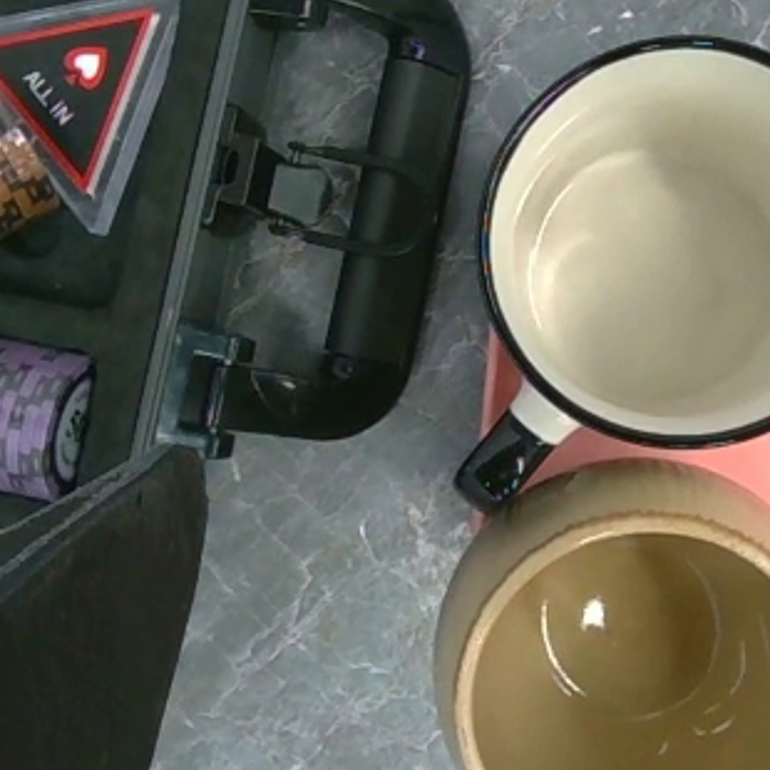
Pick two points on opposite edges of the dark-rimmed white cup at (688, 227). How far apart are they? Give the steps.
Real size ≈ 8.9 cm
Edge pixels: (667, 448), (707, 37)
Apparent size = √((707 − 667)² + (448 − 37)²) = 413 px
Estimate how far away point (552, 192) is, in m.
0.303
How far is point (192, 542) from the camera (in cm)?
14.4
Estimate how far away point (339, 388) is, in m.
0.307
